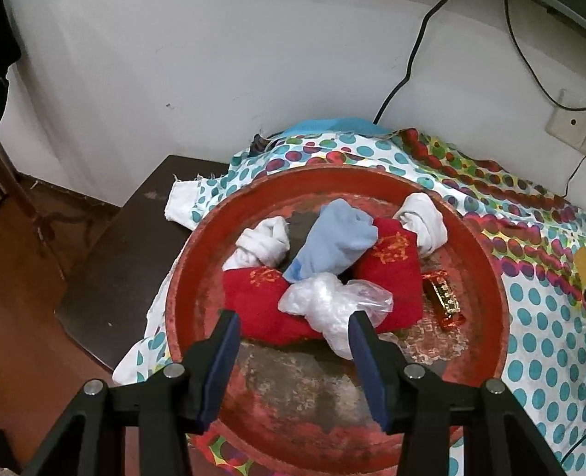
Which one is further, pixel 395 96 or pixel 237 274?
pixel 395 96

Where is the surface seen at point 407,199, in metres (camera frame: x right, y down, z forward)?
(0.127, -0.043, 0.296)

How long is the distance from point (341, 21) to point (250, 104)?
23.6cm

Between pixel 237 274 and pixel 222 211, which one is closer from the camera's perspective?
pixel 237 274

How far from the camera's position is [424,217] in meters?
0.26

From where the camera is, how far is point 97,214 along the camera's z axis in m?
1.16

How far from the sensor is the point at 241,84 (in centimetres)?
45.9

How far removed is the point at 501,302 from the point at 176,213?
54.2 centimetres

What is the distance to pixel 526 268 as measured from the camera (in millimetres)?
279

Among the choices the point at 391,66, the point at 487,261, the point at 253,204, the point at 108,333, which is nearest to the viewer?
the point at 487,261

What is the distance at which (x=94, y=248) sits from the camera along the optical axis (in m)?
0.49

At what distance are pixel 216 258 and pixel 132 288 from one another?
255 millimetres

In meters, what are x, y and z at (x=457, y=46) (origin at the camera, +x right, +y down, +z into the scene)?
(0.232, -0.272, 0.281)

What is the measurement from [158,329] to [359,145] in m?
0.36

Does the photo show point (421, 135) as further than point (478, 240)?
Yes

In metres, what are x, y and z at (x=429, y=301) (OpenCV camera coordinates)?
(0.141, 0.066, 0.263)

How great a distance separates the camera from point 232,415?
0.20m

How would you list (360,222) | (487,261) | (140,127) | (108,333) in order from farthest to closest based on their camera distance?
(140,127)
(108,333)
(487,261)
(360,222)

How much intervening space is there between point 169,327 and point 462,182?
433 mm

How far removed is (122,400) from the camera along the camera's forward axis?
63 millimetres

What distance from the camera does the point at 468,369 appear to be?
21.3 cm

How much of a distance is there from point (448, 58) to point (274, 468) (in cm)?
50.5

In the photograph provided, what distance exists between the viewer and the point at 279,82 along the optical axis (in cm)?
43.5
